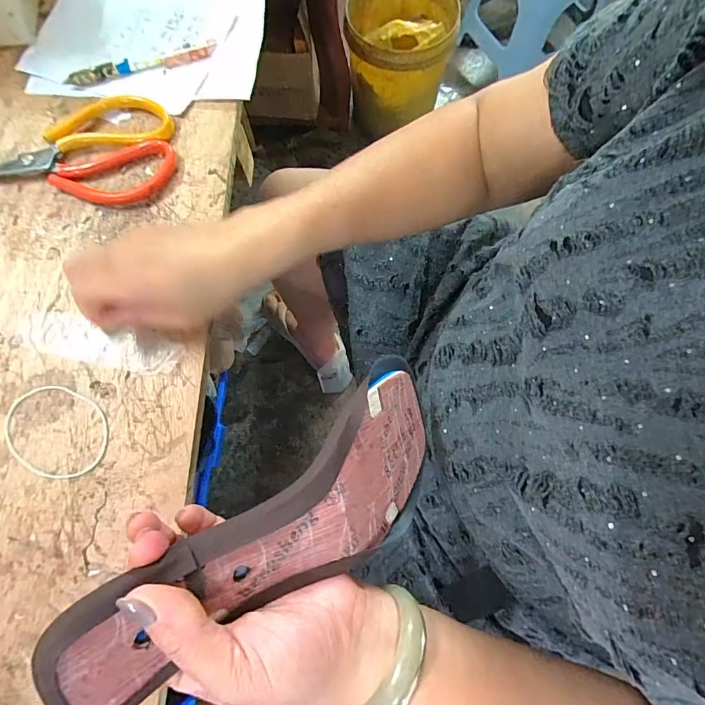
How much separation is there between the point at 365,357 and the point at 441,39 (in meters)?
0.88

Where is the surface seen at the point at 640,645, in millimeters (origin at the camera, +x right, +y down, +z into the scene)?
(112, 113, 159)

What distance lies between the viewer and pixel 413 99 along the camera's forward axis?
42.73 inches

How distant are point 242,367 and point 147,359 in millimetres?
714

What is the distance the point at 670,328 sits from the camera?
0.17m

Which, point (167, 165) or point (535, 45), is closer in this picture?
point (167, 165)

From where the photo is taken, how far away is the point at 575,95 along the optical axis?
0.790 feet

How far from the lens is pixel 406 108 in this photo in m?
1.11

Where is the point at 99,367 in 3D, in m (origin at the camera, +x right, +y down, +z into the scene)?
(-0.193, 0.012, 0.314)

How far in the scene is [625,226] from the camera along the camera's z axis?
183mm

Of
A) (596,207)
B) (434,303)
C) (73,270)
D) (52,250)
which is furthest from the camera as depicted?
(434,303)

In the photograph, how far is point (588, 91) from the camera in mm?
234

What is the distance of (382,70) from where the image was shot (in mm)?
981

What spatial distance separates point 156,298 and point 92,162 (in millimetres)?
190

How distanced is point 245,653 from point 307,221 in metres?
0.25

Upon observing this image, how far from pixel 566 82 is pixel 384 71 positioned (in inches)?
35.41

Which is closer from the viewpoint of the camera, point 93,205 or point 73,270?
point 73,270

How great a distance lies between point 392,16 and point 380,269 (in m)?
0.97

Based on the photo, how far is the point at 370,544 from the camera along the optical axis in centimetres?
23.5

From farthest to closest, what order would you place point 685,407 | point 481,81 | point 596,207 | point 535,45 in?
point 481,81 > point 535,45 > point 596,207 > point 685,407

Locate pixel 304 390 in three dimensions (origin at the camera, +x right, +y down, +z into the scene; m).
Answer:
(-0.119, 0.095, 1.019)

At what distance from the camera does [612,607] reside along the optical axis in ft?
0.55
